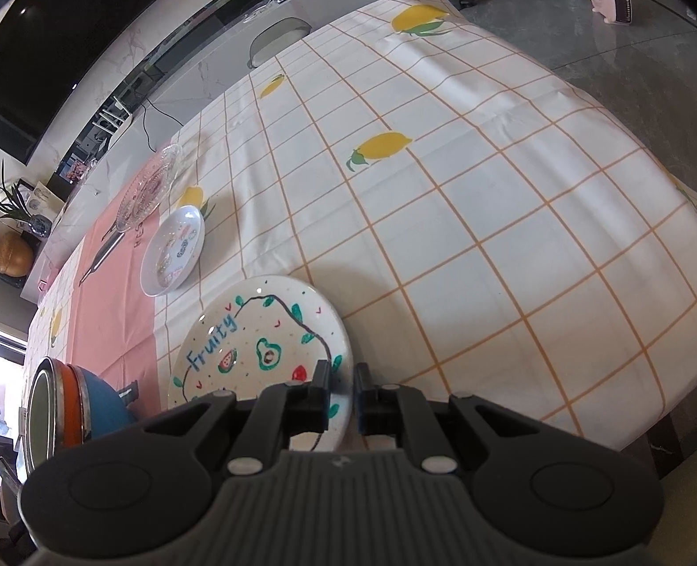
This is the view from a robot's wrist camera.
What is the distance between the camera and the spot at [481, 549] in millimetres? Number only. 33
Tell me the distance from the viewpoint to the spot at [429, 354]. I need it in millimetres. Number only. 155
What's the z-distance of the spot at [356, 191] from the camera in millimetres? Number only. 217
